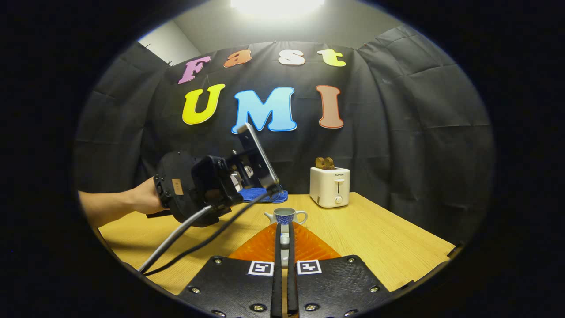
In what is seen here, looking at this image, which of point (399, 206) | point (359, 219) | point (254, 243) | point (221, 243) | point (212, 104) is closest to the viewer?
point (254, 243)

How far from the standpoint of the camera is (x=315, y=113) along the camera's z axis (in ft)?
2.376

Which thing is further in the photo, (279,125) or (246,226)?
(279,125)

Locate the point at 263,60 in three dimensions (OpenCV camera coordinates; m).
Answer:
(-0.135, -0.818, 0.746)

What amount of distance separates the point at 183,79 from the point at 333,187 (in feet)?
4.337

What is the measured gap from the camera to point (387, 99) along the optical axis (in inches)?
22.33

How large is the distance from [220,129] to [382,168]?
3.047 ft

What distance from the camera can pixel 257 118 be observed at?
727 mm

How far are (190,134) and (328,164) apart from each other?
0.804m

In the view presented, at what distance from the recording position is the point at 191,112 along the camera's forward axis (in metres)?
0.704

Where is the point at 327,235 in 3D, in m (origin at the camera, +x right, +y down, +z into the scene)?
(0.111, 0.206, 0.298)

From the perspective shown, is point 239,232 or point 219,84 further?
point 219,84

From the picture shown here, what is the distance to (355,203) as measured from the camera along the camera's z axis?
1.675ft

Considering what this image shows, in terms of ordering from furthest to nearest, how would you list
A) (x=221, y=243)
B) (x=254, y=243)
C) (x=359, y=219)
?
(x=359, y=219)
(x=221, y=243)
(x=254, y=243)

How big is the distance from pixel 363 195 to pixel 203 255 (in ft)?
2.606

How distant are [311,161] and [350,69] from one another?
83.0 centimetres

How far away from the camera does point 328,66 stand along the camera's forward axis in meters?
0.728

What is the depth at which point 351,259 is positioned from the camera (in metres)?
0.060

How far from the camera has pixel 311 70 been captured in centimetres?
73.1

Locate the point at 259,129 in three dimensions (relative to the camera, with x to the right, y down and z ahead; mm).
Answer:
(-123, -202, 727)

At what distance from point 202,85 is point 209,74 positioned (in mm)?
120

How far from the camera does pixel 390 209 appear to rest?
1.757 feet

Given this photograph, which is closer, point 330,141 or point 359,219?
point 359,219
